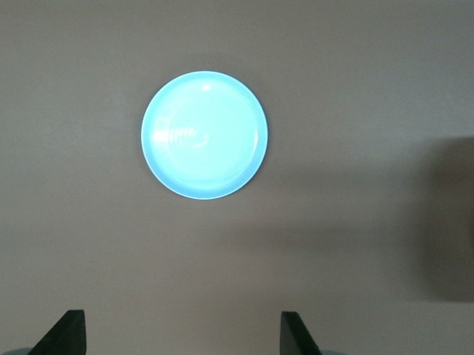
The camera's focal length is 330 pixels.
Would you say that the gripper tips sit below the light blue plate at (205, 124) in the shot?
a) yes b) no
a

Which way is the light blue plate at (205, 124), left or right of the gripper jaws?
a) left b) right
b

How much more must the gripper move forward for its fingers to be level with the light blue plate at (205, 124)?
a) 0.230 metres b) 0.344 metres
b

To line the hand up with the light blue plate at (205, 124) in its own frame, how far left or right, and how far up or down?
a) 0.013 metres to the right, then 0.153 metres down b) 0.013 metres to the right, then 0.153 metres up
b

